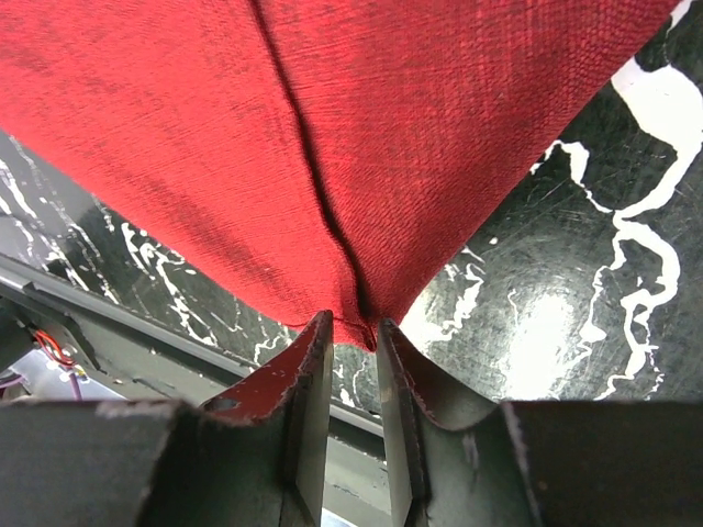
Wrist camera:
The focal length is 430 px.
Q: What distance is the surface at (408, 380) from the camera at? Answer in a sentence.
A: It's 89 mm away.
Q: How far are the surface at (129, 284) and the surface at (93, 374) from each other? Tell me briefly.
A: ~224 mm
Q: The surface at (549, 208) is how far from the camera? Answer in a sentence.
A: It's about 117 mm away.
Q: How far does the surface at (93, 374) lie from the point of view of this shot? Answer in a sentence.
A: I'd say 441 mm.
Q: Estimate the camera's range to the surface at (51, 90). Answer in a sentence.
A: The camera is 160 mm from the surface at (51, 90).
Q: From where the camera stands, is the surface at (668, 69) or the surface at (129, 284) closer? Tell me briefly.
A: Going with the surface at (668, 69).
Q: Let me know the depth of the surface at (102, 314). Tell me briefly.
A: Close to 342 mm.
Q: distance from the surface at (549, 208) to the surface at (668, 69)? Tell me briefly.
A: Straight line: 40 mm.
